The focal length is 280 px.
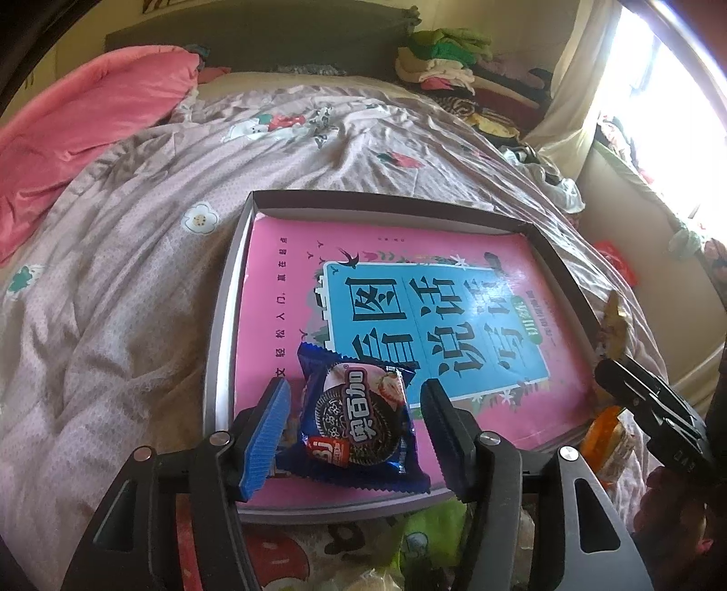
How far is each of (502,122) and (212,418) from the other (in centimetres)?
181.6

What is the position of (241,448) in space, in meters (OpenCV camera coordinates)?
(-0.033, 0.039, 0.069)

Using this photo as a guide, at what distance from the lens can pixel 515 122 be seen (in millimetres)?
1197

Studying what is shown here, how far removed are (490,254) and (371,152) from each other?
0.815 feet

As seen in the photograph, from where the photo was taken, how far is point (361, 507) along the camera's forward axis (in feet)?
0.336

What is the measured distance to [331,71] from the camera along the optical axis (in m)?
1.188

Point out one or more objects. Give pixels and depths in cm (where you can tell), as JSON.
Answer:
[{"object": "cookie pack", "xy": [359, 423], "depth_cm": 11.8}, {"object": "pink book", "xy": [409, 291], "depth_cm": 20.8}, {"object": "bed", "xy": [114, 273]}, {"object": "tray", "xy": [223, 328], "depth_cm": 14.4}]

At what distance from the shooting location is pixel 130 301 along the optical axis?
5.69 inches

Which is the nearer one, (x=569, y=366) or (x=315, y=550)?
(x=315, y=550)

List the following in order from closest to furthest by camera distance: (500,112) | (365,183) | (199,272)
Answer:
(199,272) < (365,183) < (500,112)

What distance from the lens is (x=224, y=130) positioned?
32.8 cm

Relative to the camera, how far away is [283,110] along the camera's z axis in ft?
1.468

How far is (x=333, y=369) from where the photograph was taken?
0.437 ft

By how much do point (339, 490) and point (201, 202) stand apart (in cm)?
24.3

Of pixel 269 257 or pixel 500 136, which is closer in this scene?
pixel 269 257

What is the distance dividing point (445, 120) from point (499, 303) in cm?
66.4

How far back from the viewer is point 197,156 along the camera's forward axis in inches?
10.85

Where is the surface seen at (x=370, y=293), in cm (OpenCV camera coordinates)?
(0.9, -1.3, 20.1)
